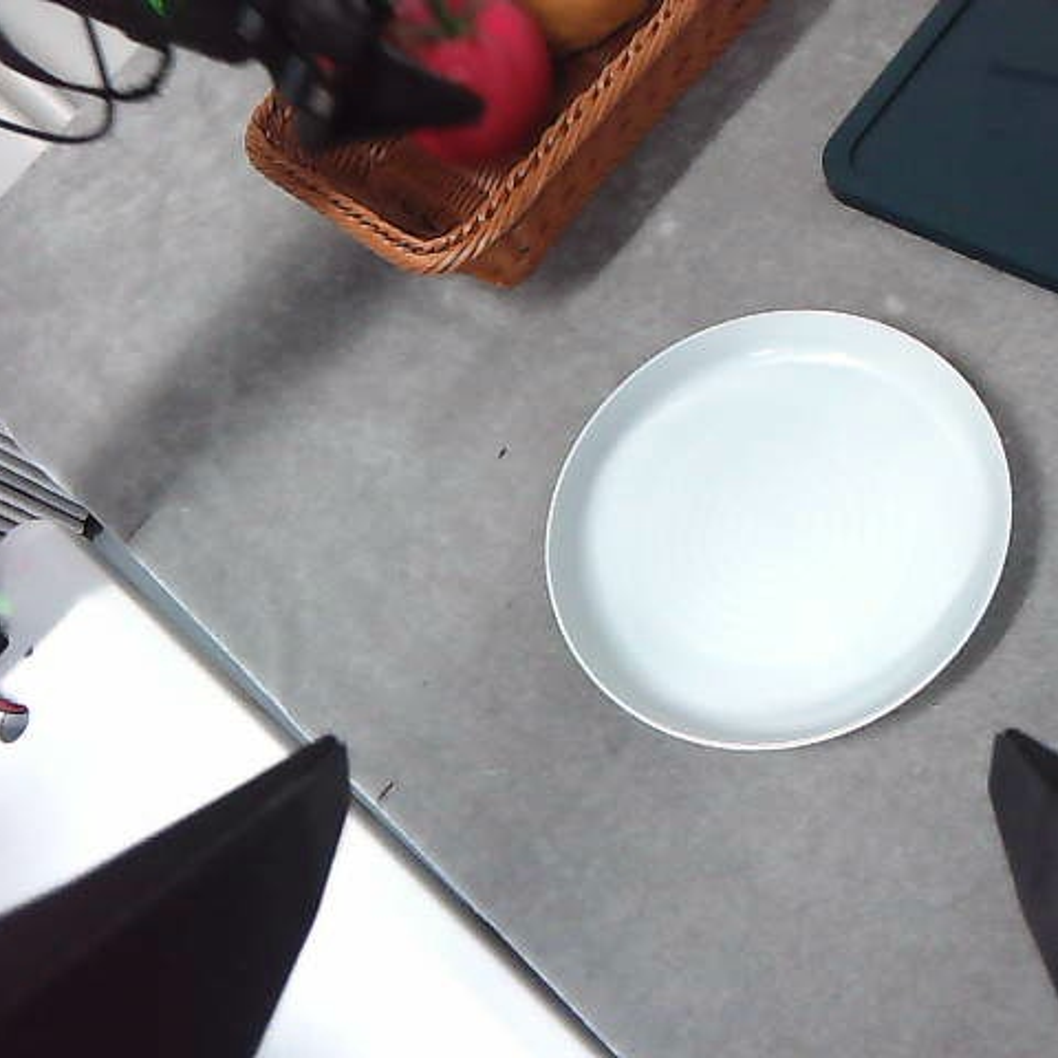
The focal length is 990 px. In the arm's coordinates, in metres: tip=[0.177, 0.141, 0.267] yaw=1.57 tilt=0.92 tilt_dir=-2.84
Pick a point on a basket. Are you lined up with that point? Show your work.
Basket: pixel (501, 221)
Spot straight below the gripper: (937, 949)
Offset right in the image ≈ -0.141 m
Offset up in the image ≈ 0.289 m
Image right, in the arm's axes = (cos(yaw), sin(yaw)) = (cos(1.57), sin(1.57)) = (0.001, 1.000)
Image up, in the arm's axes = (-sin(yaw), cos(yaw)) = (-1.000, 0.001)
Move = offset right × image right + offset up × image up = -0.141 × (0.001, 1.000) + 0.289 × (-1.000, 0.001) = (-0.289, -0.141) m
New position = tip + move = (0.177, 0.141) + (-0.289, -0.141) = (-0.112, 0.000) m
Distance to move = √((-0.289)² + (-0.141)²) = 0.322 m
Lined up (within 0.02 m)? 0.322 ≥ 0.02, so no
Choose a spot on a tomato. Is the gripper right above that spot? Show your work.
Tomato: pixel (488, 78)
Spot straight below the gripper: (937, 949)
Offset right in the image ≈ -0.148 m
Offset up in the image ≈ 0.368 m
Image right, in the arm's axes = (cos(yaw), sin(yaw)) = (cos(1.57), sin(1.57)) = (0.001, 1.000)
Image up, in the arm's axes = (-sin(yaw), cos(yaw)) = (-1.000, 0.001)
Move = offset right × image right + offset up × image up = -0.148 × (0.001, 1.000) + 0.368 × (-1.000, 0.001) = (-0.368, -0.148) m
New position = tip + move = (0.177, 0.141) + (-0.368, -0.148) = (-0.191, -0.007) m
Distance to move = √((-0.368)² + (-0.148)²) = 0.397 m
Lined up (within 0.02 m)? 0.397 ≥ 0.02, so no
